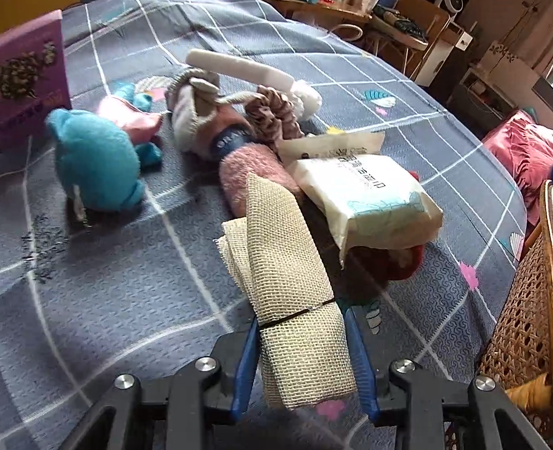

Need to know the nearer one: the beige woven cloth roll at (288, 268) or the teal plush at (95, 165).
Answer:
The beige woven cloth roll
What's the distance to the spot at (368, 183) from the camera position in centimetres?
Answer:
17.2 cm
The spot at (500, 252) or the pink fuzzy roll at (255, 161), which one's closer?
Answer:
The pink fuzzy roll at (255, 161)
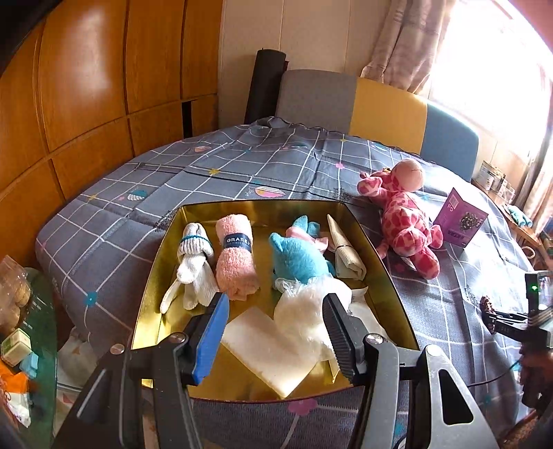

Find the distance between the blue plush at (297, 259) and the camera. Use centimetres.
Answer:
21.6 cm
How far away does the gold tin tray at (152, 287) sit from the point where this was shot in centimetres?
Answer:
21.0 cm
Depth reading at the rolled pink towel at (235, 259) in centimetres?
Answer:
24.7 cm
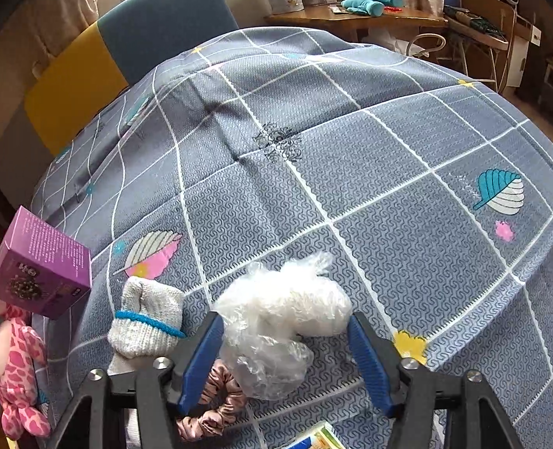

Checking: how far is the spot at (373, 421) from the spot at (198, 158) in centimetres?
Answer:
28.1 cm
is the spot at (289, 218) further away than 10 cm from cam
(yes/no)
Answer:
Yes
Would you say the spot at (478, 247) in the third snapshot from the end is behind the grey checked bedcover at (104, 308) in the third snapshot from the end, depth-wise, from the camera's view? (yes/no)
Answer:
Yes
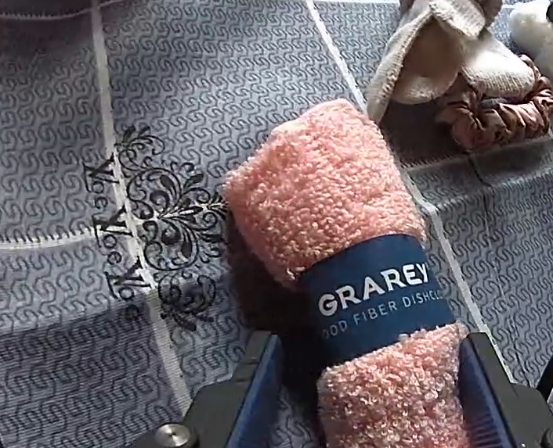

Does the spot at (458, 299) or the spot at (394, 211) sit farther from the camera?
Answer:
The spot at (458, 299)
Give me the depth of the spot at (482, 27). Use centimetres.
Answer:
18.4 cm
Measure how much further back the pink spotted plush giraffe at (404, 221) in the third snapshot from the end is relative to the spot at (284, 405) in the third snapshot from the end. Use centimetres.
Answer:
12.1 cm
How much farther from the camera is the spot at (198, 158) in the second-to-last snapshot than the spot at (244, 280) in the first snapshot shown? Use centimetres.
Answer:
13.6 cm
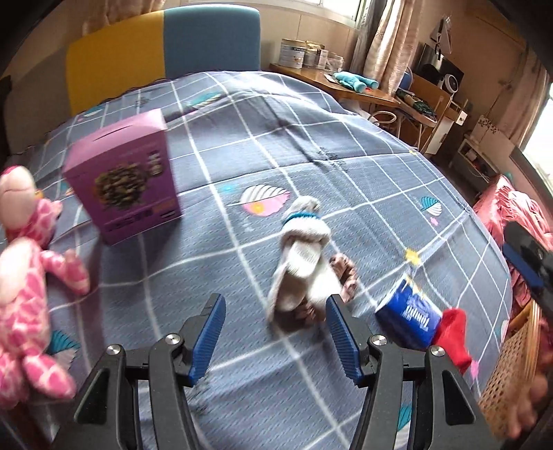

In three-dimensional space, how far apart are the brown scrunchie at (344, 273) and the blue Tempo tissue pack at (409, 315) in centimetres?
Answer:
8.4 cm
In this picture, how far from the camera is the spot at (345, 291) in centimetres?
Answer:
19.3 cm
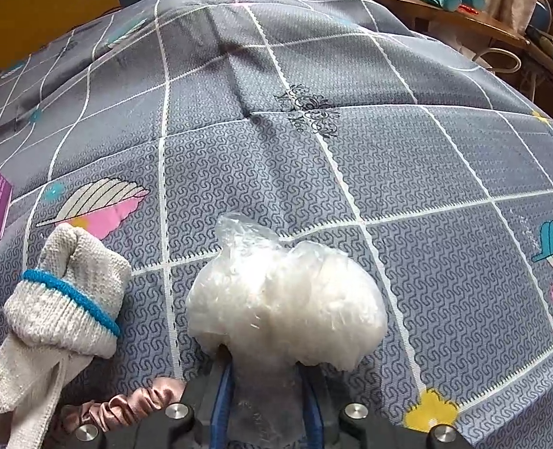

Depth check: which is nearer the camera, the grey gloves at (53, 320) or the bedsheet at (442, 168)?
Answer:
The grey gloves
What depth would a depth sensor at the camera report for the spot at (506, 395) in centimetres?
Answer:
9.4 cm
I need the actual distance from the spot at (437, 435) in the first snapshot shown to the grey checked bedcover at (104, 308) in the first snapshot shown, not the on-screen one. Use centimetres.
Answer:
16.8 cm
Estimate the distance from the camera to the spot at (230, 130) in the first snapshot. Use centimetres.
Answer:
20.0 cm
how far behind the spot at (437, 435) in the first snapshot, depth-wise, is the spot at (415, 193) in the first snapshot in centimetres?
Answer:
11.6 cm
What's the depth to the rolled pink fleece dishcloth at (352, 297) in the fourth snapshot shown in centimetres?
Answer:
11.6 cm
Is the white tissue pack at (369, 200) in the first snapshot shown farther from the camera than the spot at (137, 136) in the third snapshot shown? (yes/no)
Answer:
No
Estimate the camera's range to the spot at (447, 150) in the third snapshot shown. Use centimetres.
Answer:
17.6 cm
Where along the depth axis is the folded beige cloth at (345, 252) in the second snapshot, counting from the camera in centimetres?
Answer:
27.3 cm
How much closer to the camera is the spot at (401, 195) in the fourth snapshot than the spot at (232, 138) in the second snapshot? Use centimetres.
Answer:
60.9 cm
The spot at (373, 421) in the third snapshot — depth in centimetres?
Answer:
9.2 cm
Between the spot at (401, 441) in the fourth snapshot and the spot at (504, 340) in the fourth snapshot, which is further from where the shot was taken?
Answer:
The spot at (504, 340) in the fourth snapshot
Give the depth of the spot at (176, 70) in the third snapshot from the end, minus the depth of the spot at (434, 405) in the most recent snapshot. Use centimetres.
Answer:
8.0 cm
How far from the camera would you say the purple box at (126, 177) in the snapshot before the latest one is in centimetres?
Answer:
14.9 cm
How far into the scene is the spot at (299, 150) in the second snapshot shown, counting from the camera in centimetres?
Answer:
62.4 cm
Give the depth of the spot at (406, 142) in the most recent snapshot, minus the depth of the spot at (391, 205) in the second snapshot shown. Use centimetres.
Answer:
-14.3 cm
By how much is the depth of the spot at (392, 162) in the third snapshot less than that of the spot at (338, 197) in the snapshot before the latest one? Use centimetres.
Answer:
10.6 cm
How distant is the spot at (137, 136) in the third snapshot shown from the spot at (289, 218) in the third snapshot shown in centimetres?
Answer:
31.0 cm
